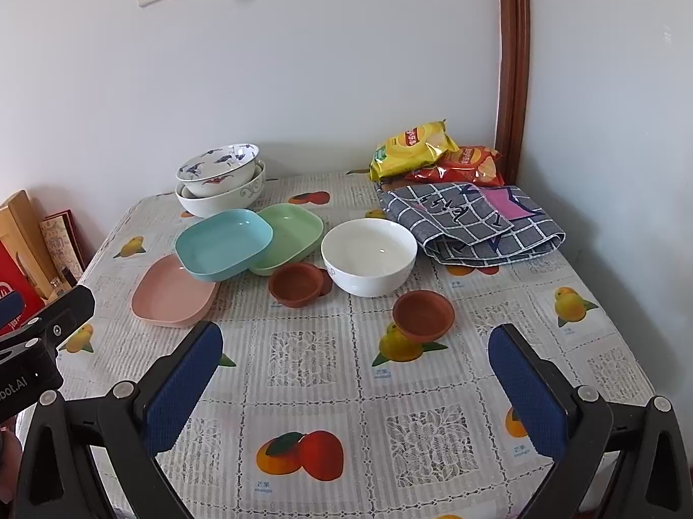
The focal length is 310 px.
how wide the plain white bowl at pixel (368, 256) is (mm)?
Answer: ~117 millimeters
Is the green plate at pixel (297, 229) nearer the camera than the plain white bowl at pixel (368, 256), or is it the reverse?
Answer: the plain white bowl
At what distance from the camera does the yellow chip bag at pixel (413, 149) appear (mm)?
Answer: ~591 millimeters
